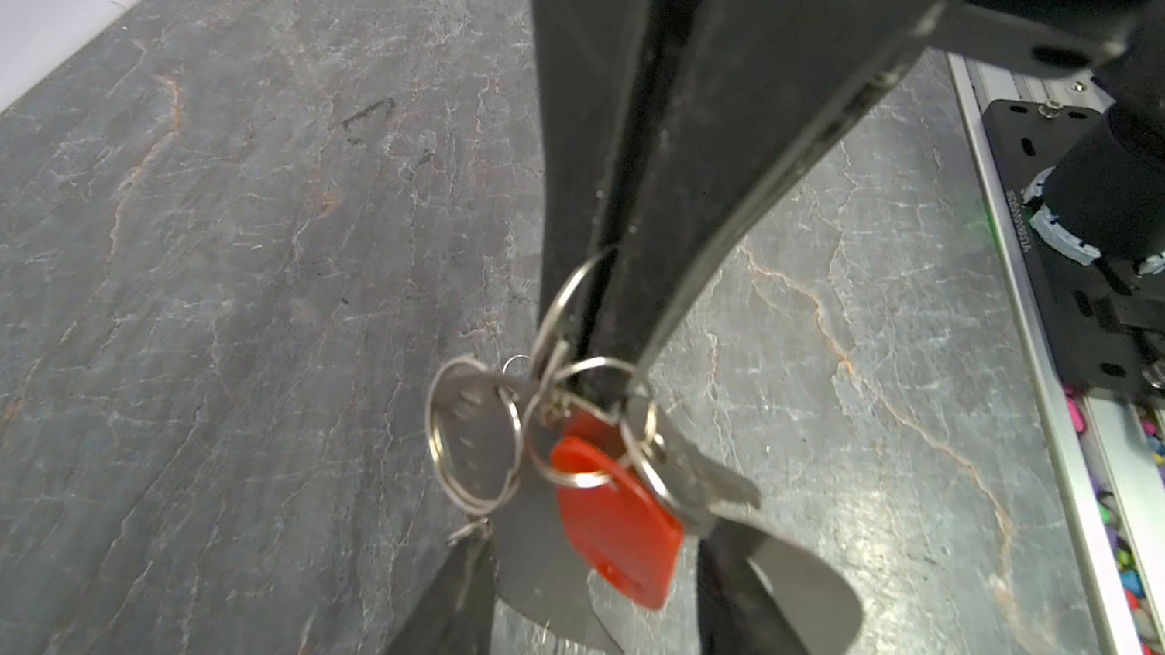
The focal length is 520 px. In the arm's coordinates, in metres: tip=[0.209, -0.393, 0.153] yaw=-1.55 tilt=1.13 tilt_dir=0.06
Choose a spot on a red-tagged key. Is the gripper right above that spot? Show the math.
Red-tagged key: pixel (623, 532)
Where the gripper would land: (603, 637)
Offset right in the picture ≈ 0.008 m
Offset up in the picture ≈ 0.001 m
Picture right, in the arm's axes = (cos(yaw), sin(yaw)) = (cos(-1.55), sin(-1.55)) = (0.021, -1.000)
Picture up, in the arm's axes = (-sin(yaw), cos(yaw)) = (1.000, 0.021)
Move = offset right × picture right + offset up × picture up = 0.008 × (0.021, -1.000) + 0.001 × (1.000, 0.021) = (0.001, -0.008) m
New position = tip + move = (0.209, -0.393) + (0.001, -0.008) = (0.210, -0.401) m
Length of the move = √(0.001² + (-0.008)²) = 0.008 m
Lined up (within 0.02 m)? 0.008 < 0.02, so yes
